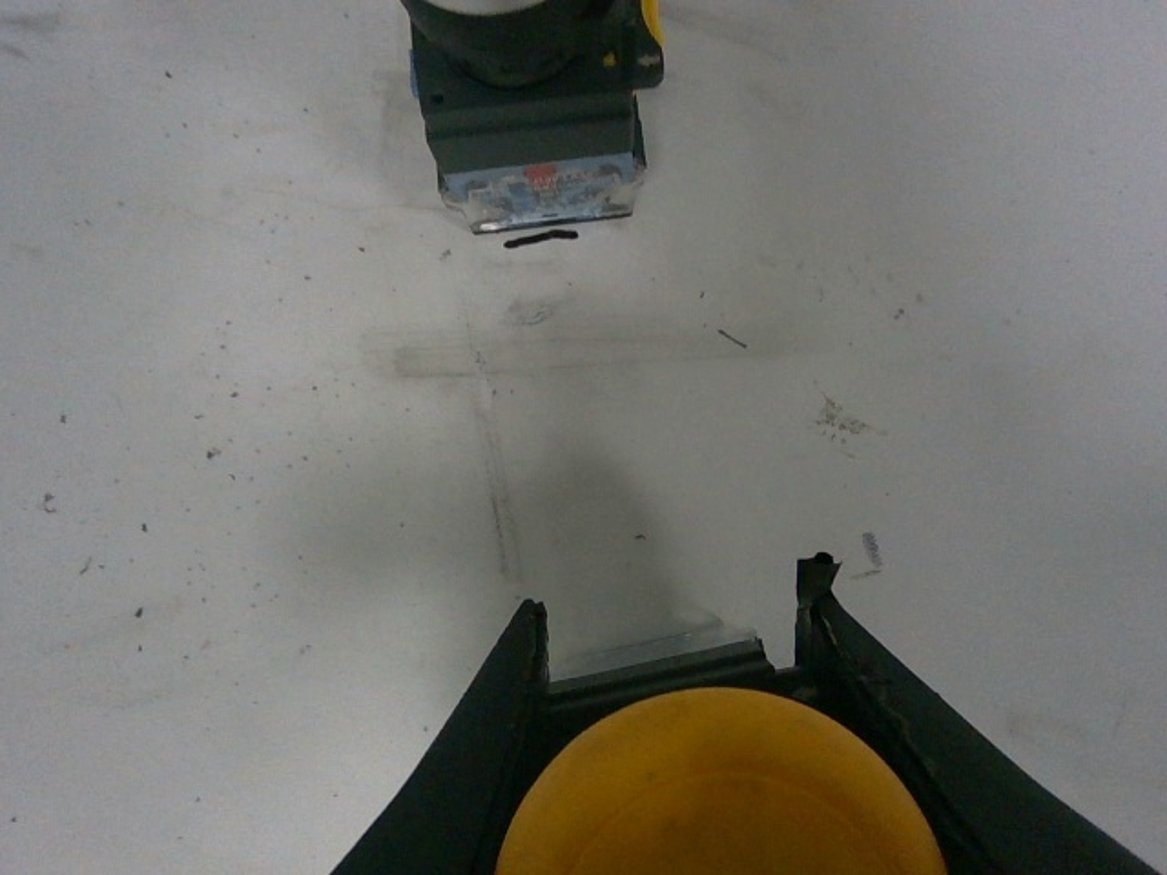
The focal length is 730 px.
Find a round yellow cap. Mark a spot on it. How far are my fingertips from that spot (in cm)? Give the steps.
Where the fingertips would meet: at (641, 609), depth: about 10.0 cm
Round yellow cap: at (721, 786), depth: about 5.9 cm
Forward = object depth - fingertip depth = 5.9 - 10.0 = -4.1 cm
Right of the fingertips: about 0.3 cm
Down from the fingertips: about 0.5 cm
Straight-line distance = sqrt(forward^2 + right^2 + down^2) = sqrt((-4.1)^2 + 0.3^2 + 0.5^2) = 4.1 cm
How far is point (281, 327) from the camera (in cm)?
14.6
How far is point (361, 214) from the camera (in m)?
0.148
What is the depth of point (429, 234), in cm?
14.7
